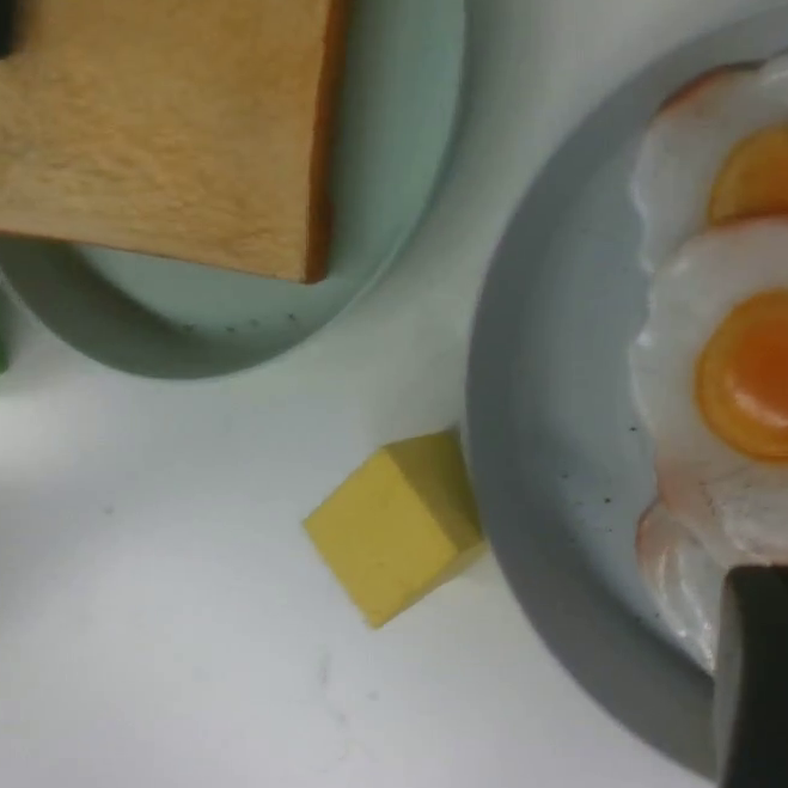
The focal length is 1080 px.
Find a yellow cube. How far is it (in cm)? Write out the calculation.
Pixel: (394, 529)
Opposite edges: (332, 570), (467, 478)
Size in pixels = √((467 - 332)² + (570 - 478)²) = 163 px
Real size ≈ 4.3 cm
Distance from the camera = focal length · real size / size in pixels = 1080 · 4.3 / 163 = 28.5 cm
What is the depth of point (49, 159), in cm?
31.3
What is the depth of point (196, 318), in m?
0.340
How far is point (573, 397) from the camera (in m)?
0.288
